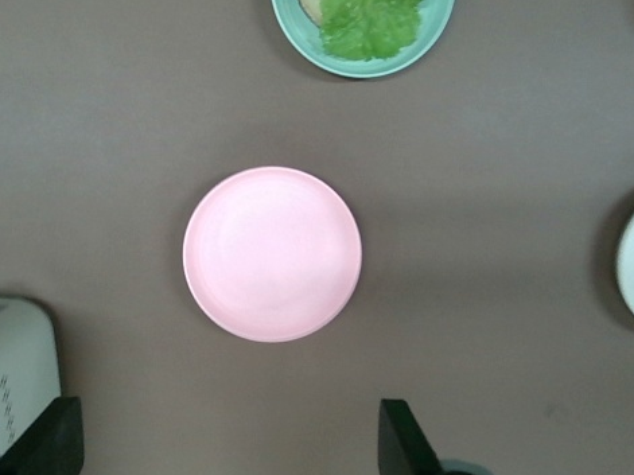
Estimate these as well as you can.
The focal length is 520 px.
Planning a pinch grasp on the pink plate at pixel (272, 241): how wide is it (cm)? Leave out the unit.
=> 20
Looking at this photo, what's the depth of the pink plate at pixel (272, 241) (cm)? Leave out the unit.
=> 60
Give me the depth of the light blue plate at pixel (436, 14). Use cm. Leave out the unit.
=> 56
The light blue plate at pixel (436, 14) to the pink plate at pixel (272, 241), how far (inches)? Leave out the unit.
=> 12
